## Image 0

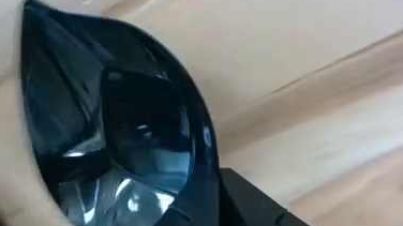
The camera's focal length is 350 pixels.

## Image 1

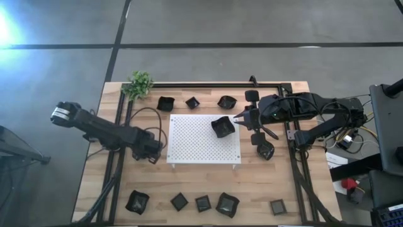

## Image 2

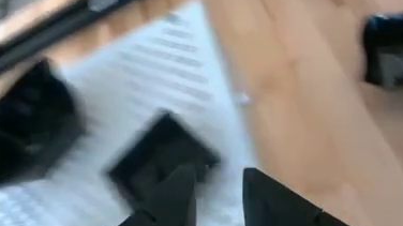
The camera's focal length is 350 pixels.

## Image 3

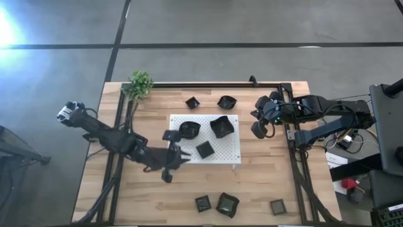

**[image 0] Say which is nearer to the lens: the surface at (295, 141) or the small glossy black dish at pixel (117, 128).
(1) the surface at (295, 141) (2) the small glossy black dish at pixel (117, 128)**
(2) the small glossy black dish at pixel (117, 128)

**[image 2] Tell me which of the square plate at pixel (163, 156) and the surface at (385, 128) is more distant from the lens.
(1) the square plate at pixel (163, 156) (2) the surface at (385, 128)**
(2) the surface at (385, 128)

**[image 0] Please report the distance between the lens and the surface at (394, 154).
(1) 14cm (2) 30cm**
(1) 14cm

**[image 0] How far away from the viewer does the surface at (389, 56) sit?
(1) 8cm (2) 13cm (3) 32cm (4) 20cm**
(2) 13cm

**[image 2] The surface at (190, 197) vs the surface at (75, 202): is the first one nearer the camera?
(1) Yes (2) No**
(1) Yes

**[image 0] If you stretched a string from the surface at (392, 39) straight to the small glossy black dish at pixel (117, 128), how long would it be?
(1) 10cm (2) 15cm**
(1) 10cm

